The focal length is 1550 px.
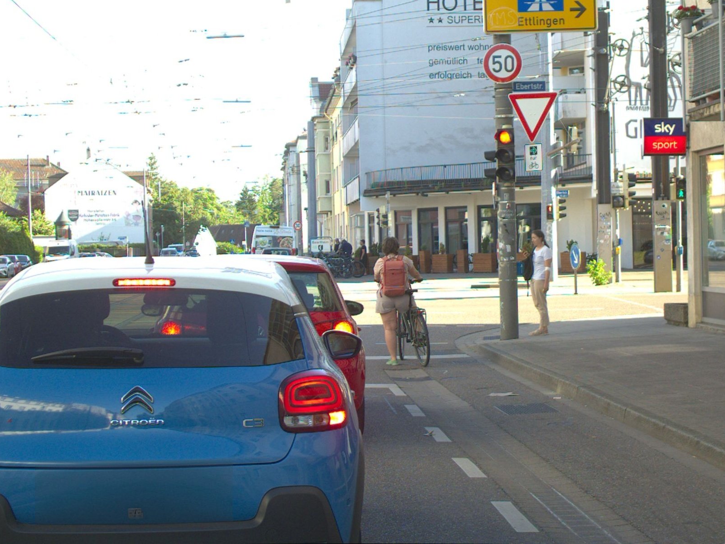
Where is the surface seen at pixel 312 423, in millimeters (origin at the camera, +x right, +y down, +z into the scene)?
(-185, 561, 5784)

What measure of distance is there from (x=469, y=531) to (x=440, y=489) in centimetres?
147

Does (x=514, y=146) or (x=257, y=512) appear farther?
(x=514, y=146)

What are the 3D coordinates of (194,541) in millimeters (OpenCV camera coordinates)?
(-604, 962, 5593)

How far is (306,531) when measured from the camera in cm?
559

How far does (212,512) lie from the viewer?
218 inches

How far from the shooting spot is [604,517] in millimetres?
8970

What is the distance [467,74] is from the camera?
74.0 m

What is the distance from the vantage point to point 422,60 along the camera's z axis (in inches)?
2907

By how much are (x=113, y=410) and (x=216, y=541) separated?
1.95ft

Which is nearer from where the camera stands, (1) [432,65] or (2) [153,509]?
(2) [153,509]

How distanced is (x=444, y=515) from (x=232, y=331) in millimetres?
3480

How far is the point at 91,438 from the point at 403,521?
3501 mm

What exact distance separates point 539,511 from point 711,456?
2146 millimetres

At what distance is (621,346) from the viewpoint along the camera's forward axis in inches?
790

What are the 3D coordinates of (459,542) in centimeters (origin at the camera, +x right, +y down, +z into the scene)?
(51, 142, 820)

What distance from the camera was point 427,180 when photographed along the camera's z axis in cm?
7388

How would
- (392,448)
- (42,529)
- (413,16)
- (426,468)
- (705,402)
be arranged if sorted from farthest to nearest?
(413,16)
(705,402)
(392,448)
(426,468)
(42,529)

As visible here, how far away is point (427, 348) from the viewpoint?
20.4 meters

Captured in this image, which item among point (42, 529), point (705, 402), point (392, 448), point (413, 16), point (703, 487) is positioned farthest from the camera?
point (413, 16)

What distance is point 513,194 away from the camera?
228 ft

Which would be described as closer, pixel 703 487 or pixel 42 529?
pixel 42 529

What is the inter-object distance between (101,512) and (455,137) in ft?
227
